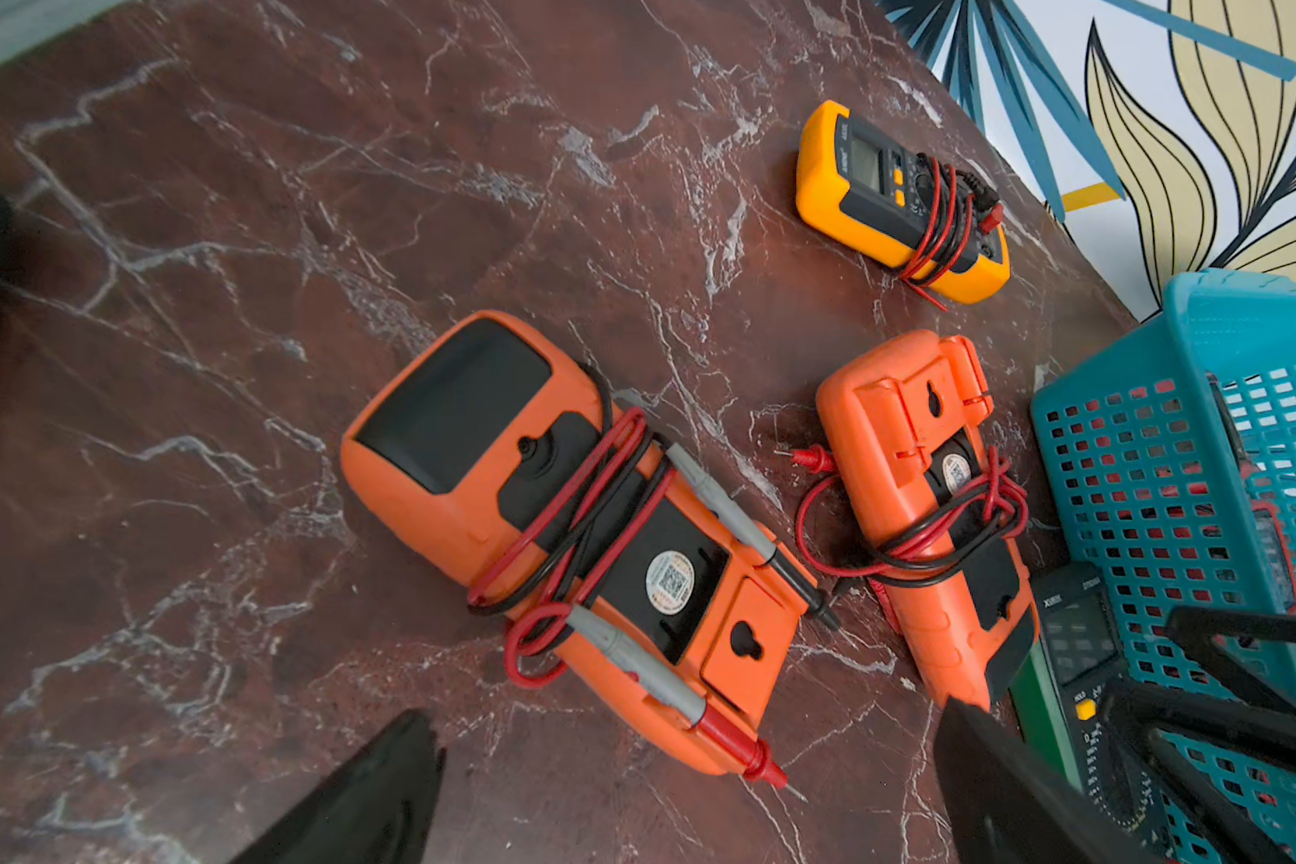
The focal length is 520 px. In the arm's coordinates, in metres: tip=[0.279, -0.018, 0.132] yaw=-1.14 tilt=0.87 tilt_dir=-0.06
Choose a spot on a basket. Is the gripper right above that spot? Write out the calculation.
Basket: pixel (1144, 474)
Going straight down, the gripper lands at: (551, 663)
Error right in the picture ≈ 0.321 m
Error up in the picture ≈ 0.080 m
Picture right, in the arm's axes = (cos(yaw), sin(yaw)) = (cos(-1.14), sin(-1.14)) = (0.418, -0.909)
Picture up, in the arm's axes = (-sin(yaw), cos(yaw)) = (0.909, 0.418)
Move = error right * picture right + error up * picture up = 0.321 * (0.418, -0.909) + 0.080 * (0.909, 0.418) = (0.207, -0.258) m
Target = tip + move = (0.279, -0.018) + (0.207, -0.258) = (0.486, -0.276) m
Distance to move = sqrt(0.207^2 + (-0.258)^2) = 0.331 m
Lined up (within 0.02 m)? 0.331 >= 0.02, so no
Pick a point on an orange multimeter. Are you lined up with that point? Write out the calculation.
Orange multimeter: pixel (905, 208)
Going straight down, the gripper lands at: (551, 663)
Error right in the picture ≈ 0.173 m
Error up in the picture ≈ 0.211 m
Picture right, in the arm's axes = (cos(yaw), sin(yaw)) = (cos(-1.14), sin(-1.14)) = (0.418, -0.909)
Picture up, in the arm's axes = (-sin(yaw), cos(yaw)) = (0.909, 0.418)
Move = error right * picture right + error up * picture up = 0.173 * (0.418, -0.909) + 0.211 * (0.909, 0.418) = (0.264, -0.069) m
Target = tip + move = (0.279, -0.018) + (0.264, -0.069) = (0.543, -0.087) m
Distance to move = sqrt(0.264^2 + (-0.069)^2) = 0.273 m
Lined up (within 0.02 m)? 0.273 >= 0.02, so no
